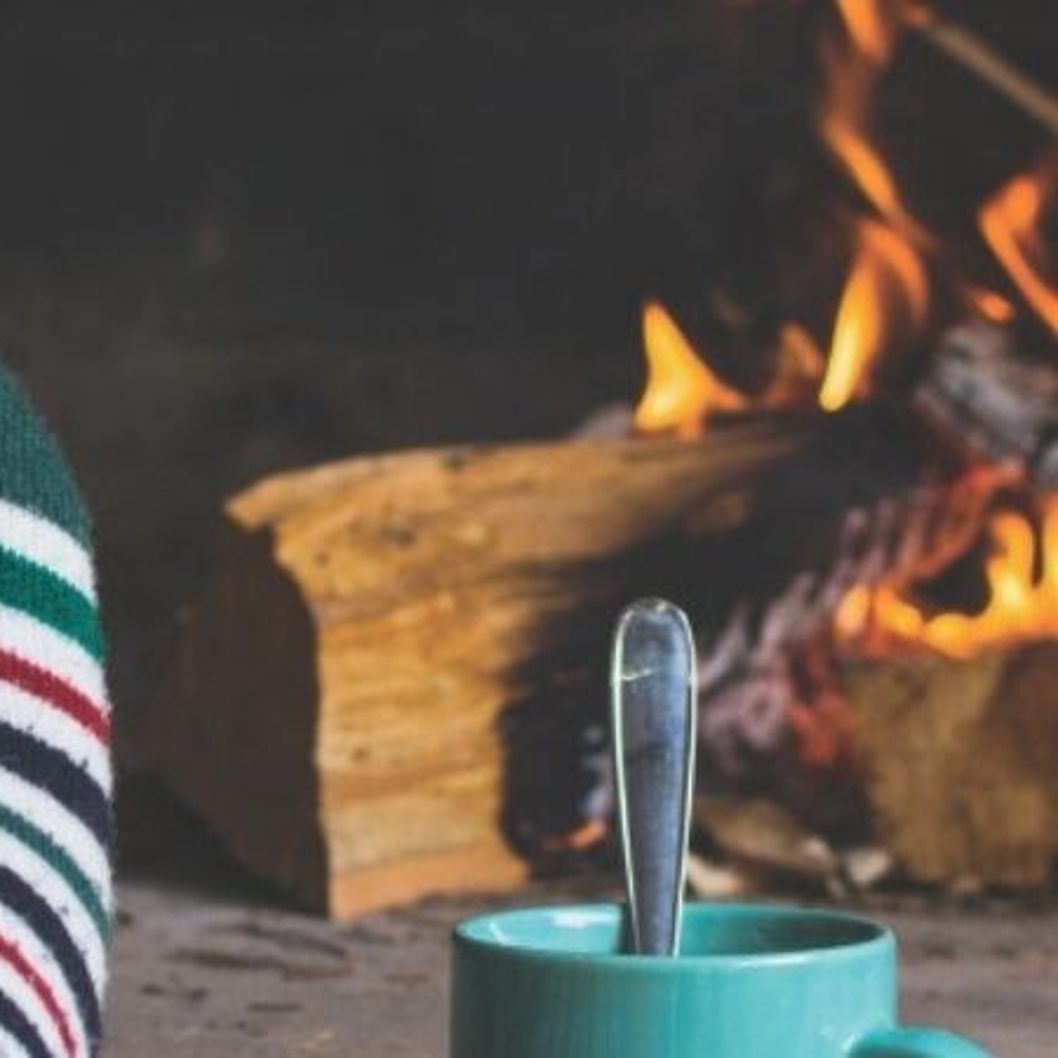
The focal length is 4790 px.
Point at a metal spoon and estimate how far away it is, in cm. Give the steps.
Location: (654, 765)
Edge pixels: (650, 600), (654, 953)
Span in the image = √((654 - 650)² + (953 - 600)²) = 353 px
True span ≈ 6.9 cm
Distance = focal length · true span / span in the image = 4790 · 6.9 / 353 = 93.6 cm
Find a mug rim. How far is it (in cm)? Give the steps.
Location: (657, 965)
Edge pixels: (454, 936), (892, 936)
Span in the image = 892 - 454 = 438 px
True span ≈ 8.5 cm
Distance = focal length · true span / span in the image = 4790 · 8.5 / 438 = 93.0 cm
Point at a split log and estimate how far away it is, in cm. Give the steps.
Location: (403, 650)
Edge pixels: (205, 819), (798, 424)
Span in the image = √((798 - 205)² + (819 - 424)²) = 713 px
True span ≈ 21.9 cm
Distance = focal length · true span / span in the image = 4790 · 21.9 / 713 = 147.1 cm
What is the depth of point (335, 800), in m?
1.455
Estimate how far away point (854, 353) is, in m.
1.580
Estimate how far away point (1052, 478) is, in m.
1.492
